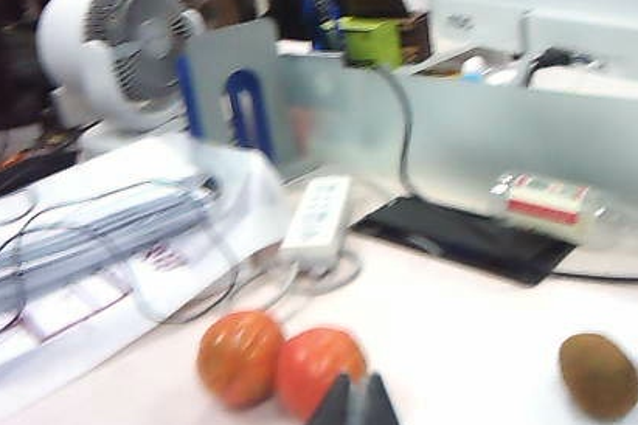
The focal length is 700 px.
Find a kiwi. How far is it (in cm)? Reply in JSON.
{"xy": [598, 374], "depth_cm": 53.2}
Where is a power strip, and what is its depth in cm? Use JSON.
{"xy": [312, 242], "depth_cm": 77.2}
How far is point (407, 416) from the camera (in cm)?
57.0
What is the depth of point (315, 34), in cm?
120.7
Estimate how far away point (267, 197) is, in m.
0.862
